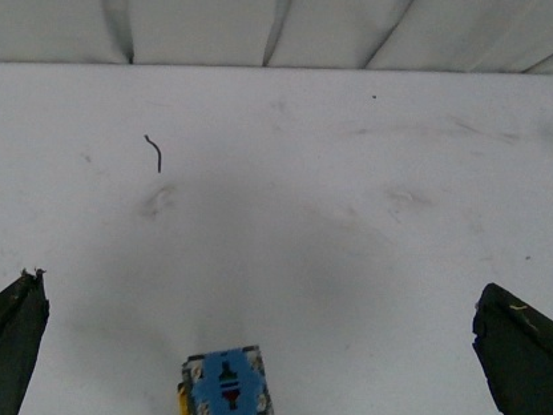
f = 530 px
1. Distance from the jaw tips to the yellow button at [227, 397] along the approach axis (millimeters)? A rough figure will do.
67
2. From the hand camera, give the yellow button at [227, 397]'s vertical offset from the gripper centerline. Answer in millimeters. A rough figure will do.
125 down
